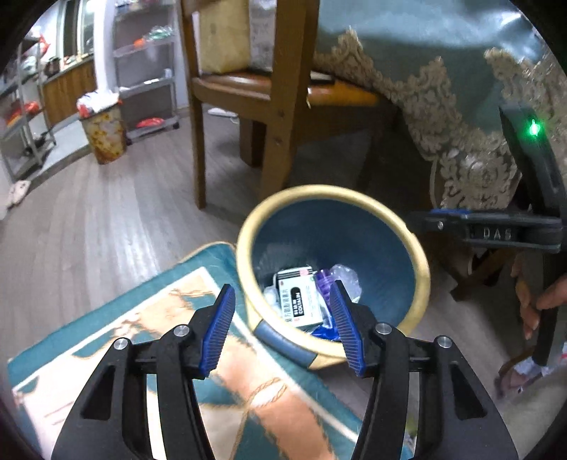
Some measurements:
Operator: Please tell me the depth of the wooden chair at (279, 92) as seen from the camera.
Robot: Its depth is about 229 millimetres.
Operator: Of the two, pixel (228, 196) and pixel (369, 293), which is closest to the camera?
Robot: Pixel (369, 293) is the nearer one.
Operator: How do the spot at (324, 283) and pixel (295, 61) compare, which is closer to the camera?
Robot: That's pixel (295, 61).
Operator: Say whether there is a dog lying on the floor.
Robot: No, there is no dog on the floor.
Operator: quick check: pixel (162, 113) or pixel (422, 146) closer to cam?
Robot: It looks like pixel (422, 146) is nearer.
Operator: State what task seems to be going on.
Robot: Handling items in a round bin with grippers
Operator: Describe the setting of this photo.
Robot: It is an indoor room with a grey wood-look floor, furniture and shelving in the background.
